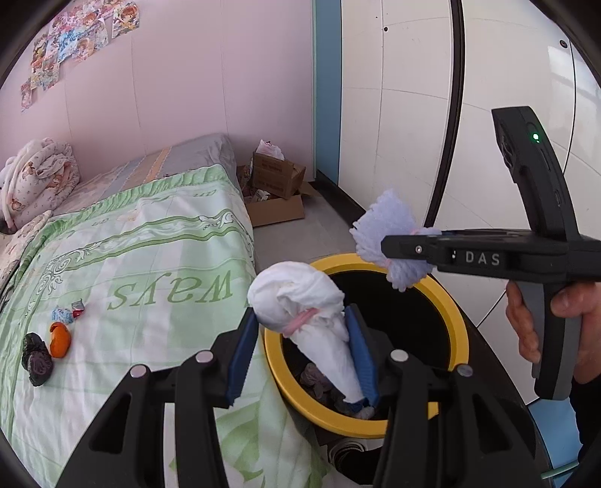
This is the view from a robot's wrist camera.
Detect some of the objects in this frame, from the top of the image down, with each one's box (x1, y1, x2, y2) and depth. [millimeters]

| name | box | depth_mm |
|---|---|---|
| cardboard box | [251, 152, 306, 199] | 1335 |
| cardboard box | [246, 182, 318, 227] | 1416 |
| black yellow-rimmed bucket | [264, 254, 469, 438] | 333 |

